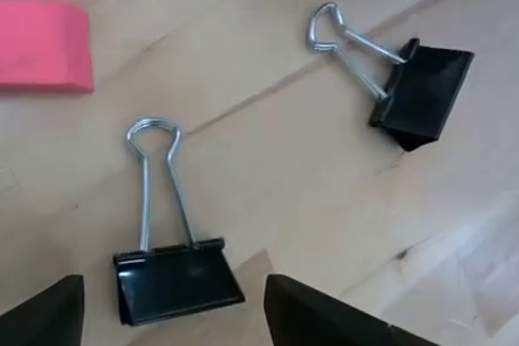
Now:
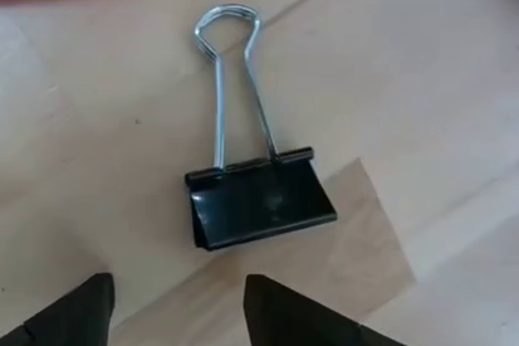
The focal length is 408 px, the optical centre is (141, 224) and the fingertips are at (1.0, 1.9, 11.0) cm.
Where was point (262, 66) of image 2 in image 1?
[183, 168]
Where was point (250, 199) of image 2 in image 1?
[171, 280]
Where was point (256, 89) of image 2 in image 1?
[176, 187]
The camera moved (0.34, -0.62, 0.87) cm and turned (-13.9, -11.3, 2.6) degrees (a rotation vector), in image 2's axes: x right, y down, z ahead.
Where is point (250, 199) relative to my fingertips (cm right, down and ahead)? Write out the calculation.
Match in image 1: (171, 280)
Lens distortion: small
With the camera's turn undone = (171, 280) rotated by (13.9, 11.3, -2.6) degrees = (255, 177)
Shift in y = 177 - 199 = -22 px
Pixels from centre = 177 - 224 = -47 px
Depth = (focal length * move down - pixels from centre * move ahead) / shift = (408 * (-0.62) - (-47) * 0.87) / (-22) = (-252.96 - (-40.89)) / (-22) = -212.07 / (-22) = 9.6 cm
Right of the camera = (x - centre x) * depth / focal length = (250 - 141) * 9.6 / 408 = 2.6 cm
Down from the camera = (y - centre y) * depth / focal length = (199 - 224) * 9.6 / 408 = -0.6 cm
From the fingertips = (right, down, depth) - fingertips = (2.6, -0.6, 9.6) - (1.0, 1.9, 11.0) = (1.6, -2.5, -1.4) cm
Between the fingers? no
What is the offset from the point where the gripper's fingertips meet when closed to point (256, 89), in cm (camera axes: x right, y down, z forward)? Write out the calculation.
Match in image 1: (176, 187)
Lens distortion: small
With the camera's turn undone = (176, 187) rotated by (13.9, 11.3, -2.6) degrees = (260, 75)
Shift in y = 75 - 89 = -14 px
Pixels from centre = 75 - 224 = -149 px
Depth = (focal length * move down - pixels from centre * move ahead) / shift = (408 * (-0.62) - (-149) * 0.87) / (-14) = (-252.96 - (-129.63)) / (-14) = -123.33 / (-14) = 8.8 cm
Right of the camera = (x - centre x) * depth / focal length = (256 - 141) * 8.8 / 408 = 2.5 cm
Down from the camera = (y - centre y) * depth / focal length = (89 - 224) * 8.8 / 408 = -2.9 cm
From the fingertips = (right, down, depth) - fingertips = (2.5, -2.9, 8.8) - (1.0, 1.9, 11.0) = (1.5, -4.8, -2.2) cm
Between the fingers? no
